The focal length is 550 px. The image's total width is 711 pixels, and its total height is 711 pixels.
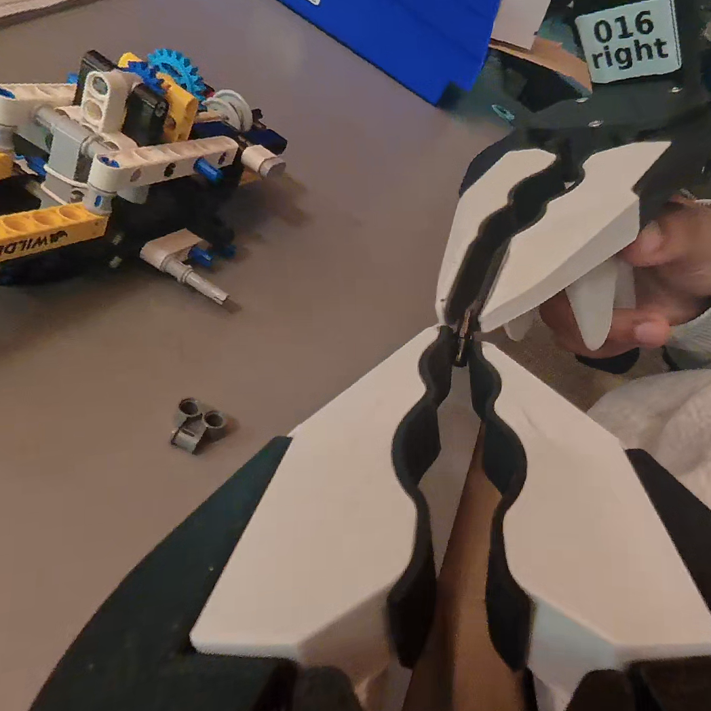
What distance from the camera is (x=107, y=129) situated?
7.60 inches

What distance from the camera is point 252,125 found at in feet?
0.860

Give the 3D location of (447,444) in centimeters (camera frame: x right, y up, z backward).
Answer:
(4.1, -3.7, -22.3)

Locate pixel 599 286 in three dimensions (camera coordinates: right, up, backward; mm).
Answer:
(86, 24, -177)

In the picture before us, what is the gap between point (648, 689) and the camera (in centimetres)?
5.2

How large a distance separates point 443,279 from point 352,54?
0.376 meters

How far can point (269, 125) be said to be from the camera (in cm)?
33.6

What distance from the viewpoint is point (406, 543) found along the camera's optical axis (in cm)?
7.5

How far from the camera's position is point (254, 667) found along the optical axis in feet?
0.209

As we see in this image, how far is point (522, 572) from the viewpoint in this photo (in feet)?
0.222

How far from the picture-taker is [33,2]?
0.312 metres

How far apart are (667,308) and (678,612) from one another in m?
0.221

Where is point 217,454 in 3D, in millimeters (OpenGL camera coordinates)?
(-40, -32, -184)

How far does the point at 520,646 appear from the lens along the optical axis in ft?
0.226

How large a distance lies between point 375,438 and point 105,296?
14.6 centimetres
